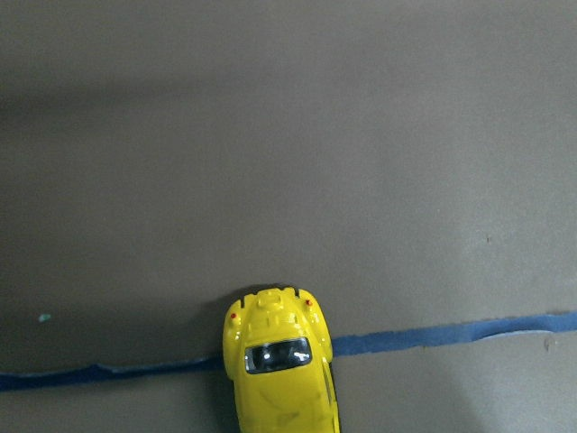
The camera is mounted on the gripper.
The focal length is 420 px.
Tell me if the surface at (440, 139) is nearer to the camera than 50 cm. (Y/N)
Y

How far from the surface at (440, 139) is the surface at (59, 120)?
17.5 cm

Report the point-to-point distance between the surface at (298, 95) and the surface at (217, 151).
4.5 cm

